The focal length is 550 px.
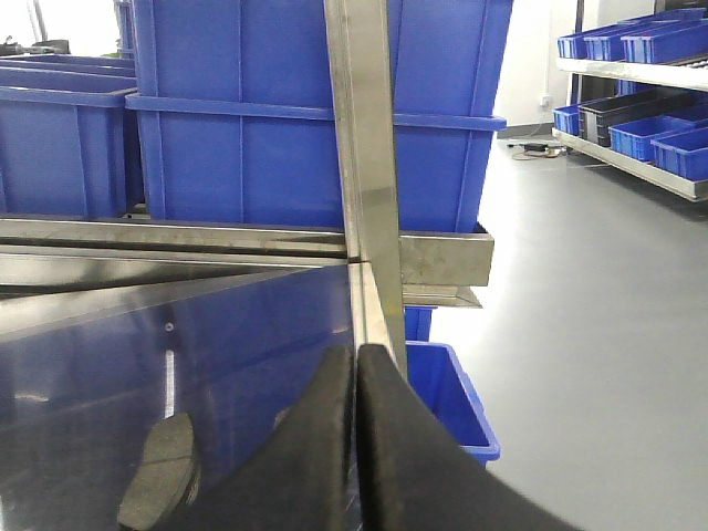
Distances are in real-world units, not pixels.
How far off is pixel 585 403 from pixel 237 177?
1.364 meters

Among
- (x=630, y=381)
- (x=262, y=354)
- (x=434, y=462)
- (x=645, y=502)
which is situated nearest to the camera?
(x=434, y=462)

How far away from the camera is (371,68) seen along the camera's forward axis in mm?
571

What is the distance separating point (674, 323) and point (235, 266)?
6.254ft

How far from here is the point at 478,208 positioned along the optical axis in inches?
29.13

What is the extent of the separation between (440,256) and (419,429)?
0.634 metres

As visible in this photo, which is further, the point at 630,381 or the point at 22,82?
the point at 630,381

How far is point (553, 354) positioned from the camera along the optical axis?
6.165 ft

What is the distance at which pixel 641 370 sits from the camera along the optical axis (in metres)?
1.763

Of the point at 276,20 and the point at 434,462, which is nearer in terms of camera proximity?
the point at 434,462

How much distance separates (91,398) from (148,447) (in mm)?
100

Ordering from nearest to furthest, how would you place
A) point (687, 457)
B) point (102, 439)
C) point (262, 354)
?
point (102, 439)
point (262, 354)
point (687, 457)

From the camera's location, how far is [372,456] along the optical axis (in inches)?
3.27

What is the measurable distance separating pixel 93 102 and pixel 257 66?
197 millimetres

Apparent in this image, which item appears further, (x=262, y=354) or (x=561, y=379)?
(x=561, y=379)

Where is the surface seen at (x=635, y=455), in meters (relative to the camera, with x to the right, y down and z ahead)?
(0.729, 0.533, 1.430)

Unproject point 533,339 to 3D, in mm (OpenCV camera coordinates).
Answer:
(648, 322, 1979)

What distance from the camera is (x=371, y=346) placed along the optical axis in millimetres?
128

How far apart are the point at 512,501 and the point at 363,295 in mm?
497

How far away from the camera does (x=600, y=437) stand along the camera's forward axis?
1498mm

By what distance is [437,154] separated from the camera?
709 millimetres

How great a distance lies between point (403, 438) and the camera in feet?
0.266

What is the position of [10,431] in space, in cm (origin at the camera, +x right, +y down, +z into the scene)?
(-24.4, 13.0, 39.2)
